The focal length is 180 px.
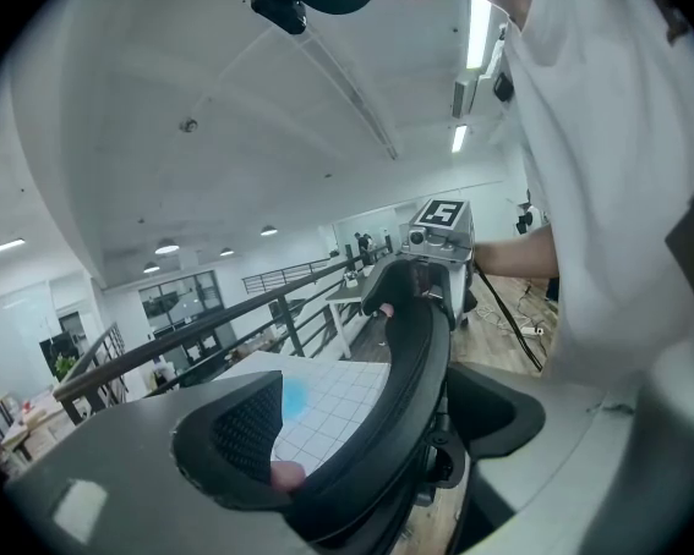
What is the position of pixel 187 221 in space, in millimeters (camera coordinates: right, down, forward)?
(-4322, -1470, 4097)

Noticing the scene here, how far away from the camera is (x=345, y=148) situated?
3.54 m

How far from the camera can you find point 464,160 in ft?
12.31

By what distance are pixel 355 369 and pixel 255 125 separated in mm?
3375

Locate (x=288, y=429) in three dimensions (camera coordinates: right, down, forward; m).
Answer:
(-0.174, 0.439, 0.442)

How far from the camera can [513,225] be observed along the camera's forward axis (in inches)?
142.38

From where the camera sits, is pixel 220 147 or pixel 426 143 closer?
pixel 220 147

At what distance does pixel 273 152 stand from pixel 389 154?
2721mm

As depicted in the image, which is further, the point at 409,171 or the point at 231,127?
the point at 409,171

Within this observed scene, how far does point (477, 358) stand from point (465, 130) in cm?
344.8

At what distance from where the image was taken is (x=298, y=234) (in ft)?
17.51

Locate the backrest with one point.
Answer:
(410, 363)

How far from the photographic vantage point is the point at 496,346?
135.6 centimetres

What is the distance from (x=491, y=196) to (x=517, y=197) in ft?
2.13

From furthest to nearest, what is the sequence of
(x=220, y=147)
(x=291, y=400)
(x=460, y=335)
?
(x=220, y=147) > (x=460, y=335) > (x=291, y=400)

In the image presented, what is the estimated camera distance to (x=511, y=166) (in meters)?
3.11

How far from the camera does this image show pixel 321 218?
17.343 feet

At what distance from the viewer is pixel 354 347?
6.925 ft
